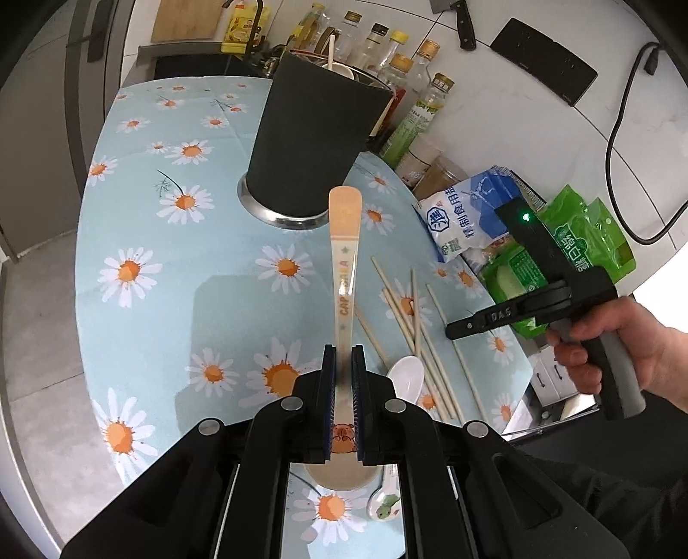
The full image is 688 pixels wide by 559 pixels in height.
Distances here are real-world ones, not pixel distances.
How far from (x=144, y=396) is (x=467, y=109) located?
1.833ft

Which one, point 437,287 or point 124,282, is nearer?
point 124,282

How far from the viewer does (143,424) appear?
0.399 ft

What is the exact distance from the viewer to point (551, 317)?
16.2 cm

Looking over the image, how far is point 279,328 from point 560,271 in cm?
22.6

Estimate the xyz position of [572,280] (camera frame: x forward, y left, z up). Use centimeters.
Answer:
(14.2, -16.6, 0.5)

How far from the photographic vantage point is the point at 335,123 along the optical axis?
18.5 cm

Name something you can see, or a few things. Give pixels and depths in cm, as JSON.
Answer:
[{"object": "daisy tablecloth", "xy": [172, 267], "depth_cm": 19.1}, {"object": "long wooden spoon", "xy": [344, 275], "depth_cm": 12.1}, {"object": "white ceramic spoon", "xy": [406, 379], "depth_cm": 20.1}, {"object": "black utensil holder", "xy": [314, 142], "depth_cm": 19.8}]

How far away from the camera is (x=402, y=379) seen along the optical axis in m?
0.200

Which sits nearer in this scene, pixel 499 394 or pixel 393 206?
pixel 499 394

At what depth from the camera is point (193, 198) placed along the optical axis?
23.7 cm

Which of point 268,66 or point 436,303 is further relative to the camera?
point 268,66

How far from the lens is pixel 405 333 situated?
0.841 feet

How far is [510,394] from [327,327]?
0.837 feet

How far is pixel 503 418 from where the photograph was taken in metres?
0.248

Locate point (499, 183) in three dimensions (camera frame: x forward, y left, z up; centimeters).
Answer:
(32.6, -23.0, 15.5)

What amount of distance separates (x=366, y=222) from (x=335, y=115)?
0.531 feet

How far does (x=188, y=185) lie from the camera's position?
0.798 ft
